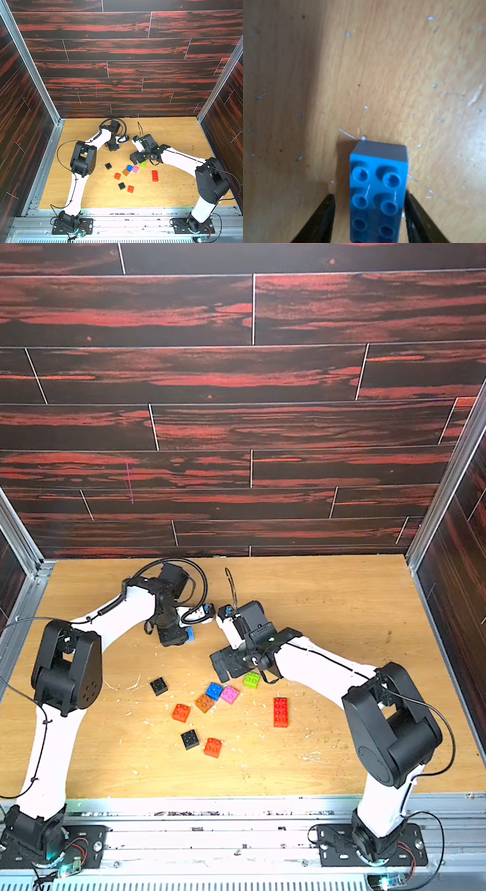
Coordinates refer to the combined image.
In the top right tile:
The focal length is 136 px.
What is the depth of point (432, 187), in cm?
9.0
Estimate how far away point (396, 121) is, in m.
0.08
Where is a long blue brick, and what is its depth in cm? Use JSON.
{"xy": [377, 189], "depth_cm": 7.6}
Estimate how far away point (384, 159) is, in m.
0.07
